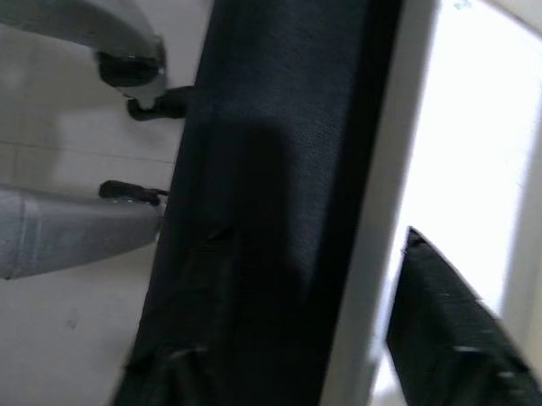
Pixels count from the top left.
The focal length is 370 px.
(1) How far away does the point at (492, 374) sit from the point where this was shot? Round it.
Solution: About 6 cm
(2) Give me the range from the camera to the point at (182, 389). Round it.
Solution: About 6 cm
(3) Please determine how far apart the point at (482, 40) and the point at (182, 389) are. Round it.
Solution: About 17 cm
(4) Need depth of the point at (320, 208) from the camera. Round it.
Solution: About 11 cm
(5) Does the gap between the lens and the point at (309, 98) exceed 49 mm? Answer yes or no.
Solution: Yes
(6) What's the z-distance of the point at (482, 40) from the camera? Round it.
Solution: About 15 cm
